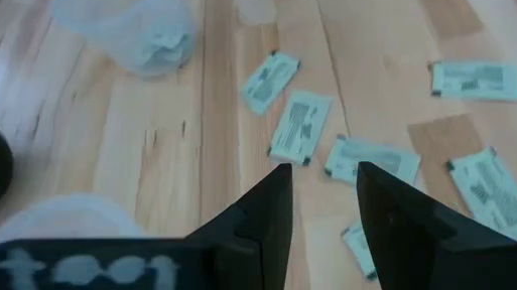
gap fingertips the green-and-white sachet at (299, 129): 153 mm
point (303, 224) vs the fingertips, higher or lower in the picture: lower
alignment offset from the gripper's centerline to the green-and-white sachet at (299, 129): left by 9 mm; down by 40 mm
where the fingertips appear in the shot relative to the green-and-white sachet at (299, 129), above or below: below
